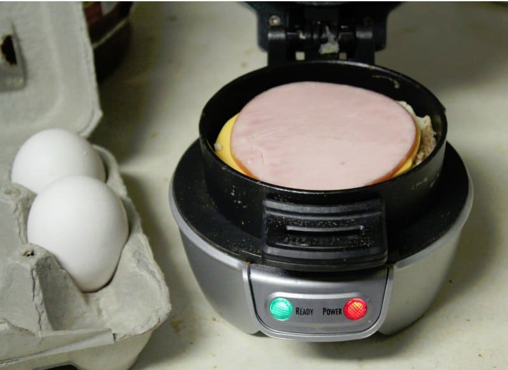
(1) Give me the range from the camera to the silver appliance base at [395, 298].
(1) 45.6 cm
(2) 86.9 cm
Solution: (1) 45.6 cm
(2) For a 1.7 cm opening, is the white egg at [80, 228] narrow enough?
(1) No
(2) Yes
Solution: (1) No
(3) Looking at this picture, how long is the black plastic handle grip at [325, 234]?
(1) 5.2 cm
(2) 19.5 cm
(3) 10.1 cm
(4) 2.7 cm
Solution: (1) 5.2 cm
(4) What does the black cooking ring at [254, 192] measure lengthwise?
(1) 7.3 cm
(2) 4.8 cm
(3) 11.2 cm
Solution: (3) 11.2 cm
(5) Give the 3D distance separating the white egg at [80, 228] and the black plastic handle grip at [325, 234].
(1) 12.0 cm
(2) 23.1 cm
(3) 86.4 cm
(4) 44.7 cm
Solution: (1) 12.0 cm
